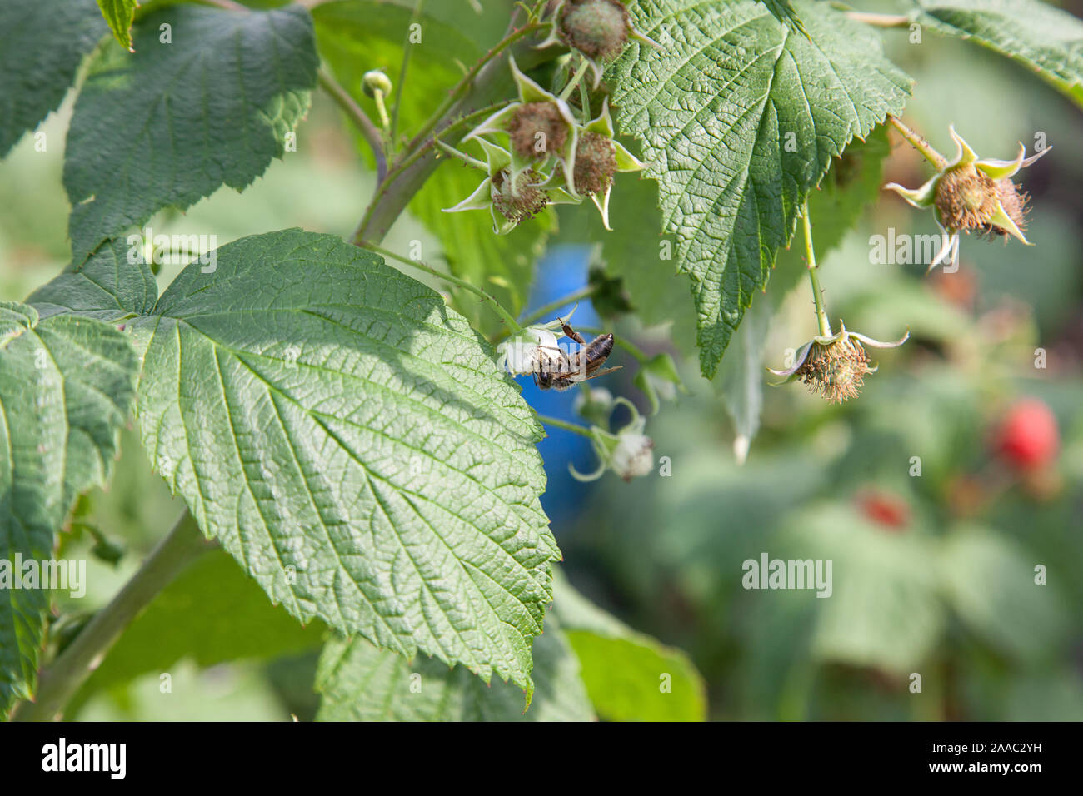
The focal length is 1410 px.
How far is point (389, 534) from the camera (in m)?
0.212
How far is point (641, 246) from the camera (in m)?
0.282
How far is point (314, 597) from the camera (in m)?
0.209
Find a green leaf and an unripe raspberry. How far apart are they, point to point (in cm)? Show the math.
Green leaf: at (353, 447), depth ≈ 21.4 cm
Unripe raspberry: at (835, 370), depth ≈ 23.1 cm
Offset in the image plane ≈ 7.8 cm
Depth offset = 23.1 - 21.4 = 1.7 cm
Distance = sqrt(offset in the image plane^2 + depth offset^2) = sqrt(7.8^2 + 1.7^2) = 8.0 cm
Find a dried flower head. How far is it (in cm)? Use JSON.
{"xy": [971, 196], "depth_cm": 22.9}
